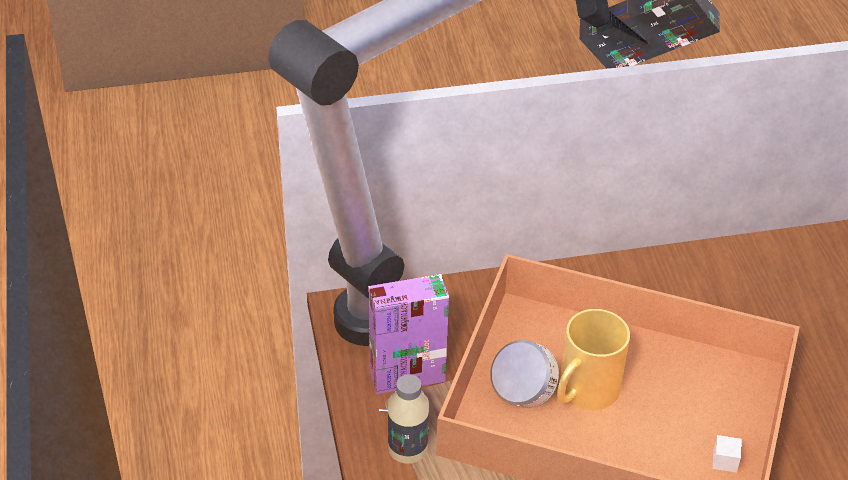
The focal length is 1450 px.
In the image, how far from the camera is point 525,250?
2279mm

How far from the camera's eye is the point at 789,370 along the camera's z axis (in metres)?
1.845

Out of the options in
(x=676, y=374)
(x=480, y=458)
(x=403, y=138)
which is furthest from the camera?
(x=403, y=138)

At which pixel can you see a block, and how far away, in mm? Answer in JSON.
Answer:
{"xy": [727, 453], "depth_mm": 1803}

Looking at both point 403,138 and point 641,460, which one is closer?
point 641,460

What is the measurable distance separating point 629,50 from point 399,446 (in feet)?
2.262

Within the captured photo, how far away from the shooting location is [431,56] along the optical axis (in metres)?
3.634

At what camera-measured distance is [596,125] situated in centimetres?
212.1

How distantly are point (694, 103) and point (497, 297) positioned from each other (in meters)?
0.435

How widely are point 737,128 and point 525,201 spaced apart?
1.103ft

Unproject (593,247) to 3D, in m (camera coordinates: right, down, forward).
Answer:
(0.269, 0.012, 2.306)

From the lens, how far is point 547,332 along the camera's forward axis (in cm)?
197.9

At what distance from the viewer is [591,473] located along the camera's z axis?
175.7cm

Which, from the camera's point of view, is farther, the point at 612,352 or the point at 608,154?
the point at 608,154

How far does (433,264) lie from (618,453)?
53.4cm

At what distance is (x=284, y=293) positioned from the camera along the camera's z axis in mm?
3054

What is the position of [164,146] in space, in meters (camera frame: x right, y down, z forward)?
(-0.603, -0.217, 3.376)

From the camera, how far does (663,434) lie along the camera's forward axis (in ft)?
6.102

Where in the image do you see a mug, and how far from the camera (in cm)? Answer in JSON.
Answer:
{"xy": [589, 370], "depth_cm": 183.2}
